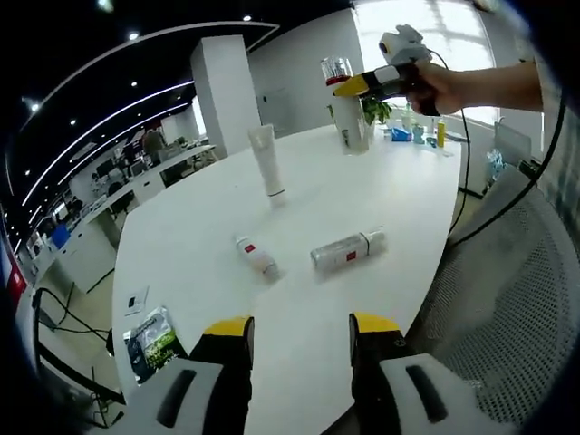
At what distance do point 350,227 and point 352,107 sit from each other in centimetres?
20.4

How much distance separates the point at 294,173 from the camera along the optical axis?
1.965 feet

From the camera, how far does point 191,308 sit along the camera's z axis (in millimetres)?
241

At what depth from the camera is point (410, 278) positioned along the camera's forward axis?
223 mm

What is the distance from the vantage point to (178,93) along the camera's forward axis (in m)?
3.593

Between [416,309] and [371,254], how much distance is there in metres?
0.112

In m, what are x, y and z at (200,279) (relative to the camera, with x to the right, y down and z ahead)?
(-0.167, 0.087, 0.289)

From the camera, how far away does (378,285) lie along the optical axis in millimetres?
229

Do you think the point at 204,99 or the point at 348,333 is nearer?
the point at 348,333

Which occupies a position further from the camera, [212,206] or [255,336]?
[212,206]

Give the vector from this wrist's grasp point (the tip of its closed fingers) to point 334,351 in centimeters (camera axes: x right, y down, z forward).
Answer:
(4.1, 8.1, 4.7)

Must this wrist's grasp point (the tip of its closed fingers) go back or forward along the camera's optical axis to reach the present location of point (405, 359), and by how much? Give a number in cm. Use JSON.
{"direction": "back", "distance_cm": 6.7}

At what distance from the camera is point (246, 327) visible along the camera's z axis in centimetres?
9.0

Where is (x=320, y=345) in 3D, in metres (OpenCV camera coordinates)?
(0.024, 0.128, 0.181)

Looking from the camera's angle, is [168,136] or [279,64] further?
[168,136]

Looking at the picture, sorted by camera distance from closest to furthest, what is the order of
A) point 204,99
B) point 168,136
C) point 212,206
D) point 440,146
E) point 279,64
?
point 212,206
point 440,146
point 204,99
point 279,64
point 168,136

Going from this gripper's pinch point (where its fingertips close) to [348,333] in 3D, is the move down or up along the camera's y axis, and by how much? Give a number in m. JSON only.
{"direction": "down", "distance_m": 0.067}

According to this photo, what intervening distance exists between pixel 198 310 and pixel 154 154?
3649mm

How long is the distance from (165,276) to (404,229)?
0.463 meters

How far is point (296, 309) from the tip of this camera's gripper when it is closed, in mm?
112

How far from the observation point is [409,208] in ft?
1.143

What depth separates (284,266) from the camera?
28.8 cm

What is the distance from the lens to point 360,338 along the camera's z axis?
0.263ft

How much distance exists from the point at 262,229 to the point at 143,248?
37.1 cm

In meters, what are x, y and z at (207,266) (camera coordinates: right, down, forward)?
(-0.166, 0.069, 0.314)

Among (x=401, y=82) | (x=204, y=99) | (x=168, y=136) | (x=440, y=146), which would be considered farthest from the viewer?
(x=168, y=136)

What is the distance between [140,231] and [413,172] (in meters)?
0.920
